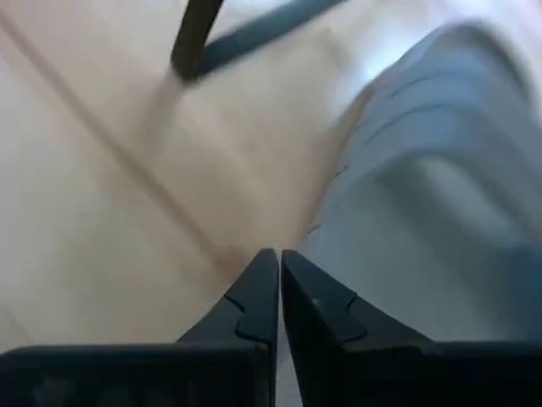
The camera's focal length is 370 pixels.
Input: Find the distance between the light grey slide near <435, 193> and the camera. Give it in millimetres. Leave out the unit.
Output: 166
Input: The surface at <107, 152> and the surface at <492, 303>: which of them is farther from the lens?
Output: surface at <492, 303>
Input: Kindly provide the distance between the surface at <107, 152> and the light grey slide near <435, 193>. Give it in millimetres. Leave out the unit.
Output: 138
Input: Find the distance between the surface at <302, 202> and the camera. Give it in millimetres. Leave out the unit.
Output: 160
Input: Which lies at the greater depth: the surface at <291, 153> or the surface at <62, 332>?
Output: surface at <291, 153>
Input: Is it the surface at <239, 228> or the surface at <321, 136> that's farther from the camera?
Output: surface at <321, 136>
